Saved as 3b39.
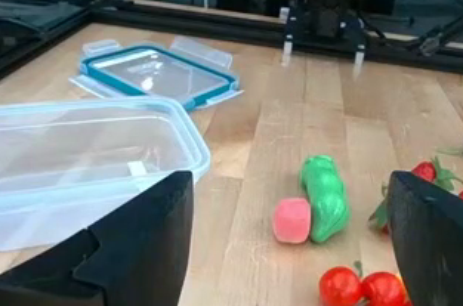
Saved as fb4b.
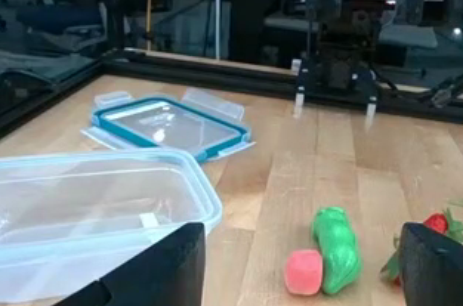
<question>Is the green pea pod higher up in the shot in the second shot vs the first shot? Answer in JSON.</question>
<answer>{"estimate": "no"}</answer>
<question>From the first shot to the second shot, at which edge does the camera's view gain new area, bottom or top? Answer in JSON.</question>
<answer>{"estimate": "top"}</answer>
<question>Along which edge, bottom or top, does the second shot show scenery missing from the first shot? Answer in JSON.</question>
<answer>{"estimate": "top"}</answer>
